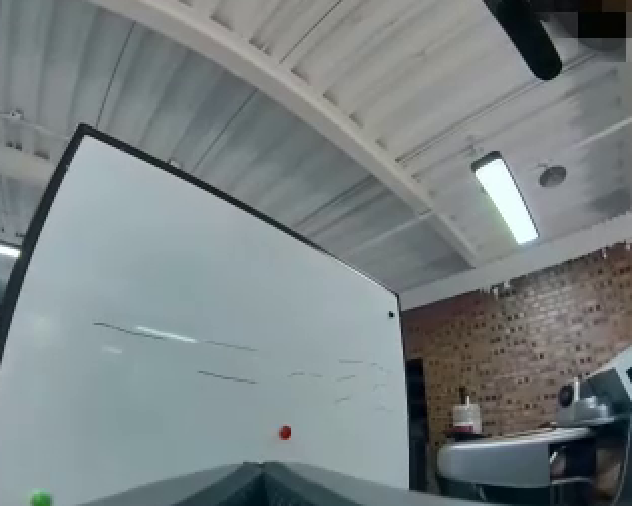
Pixel [39, 340] is how far from the camera?
(1) 0.33 m
(2) 0.17 m
Answer: 1
Of pixel [452, 266] and pixel [362, 139], which has the smaller depth?
(1) pixel [452, 266]
(2) pixel [362, 139]
Answer: 2
what depth is pixel [452, 225] at
(1) 5.40 m
(2) 3.14 m
Answer: 2
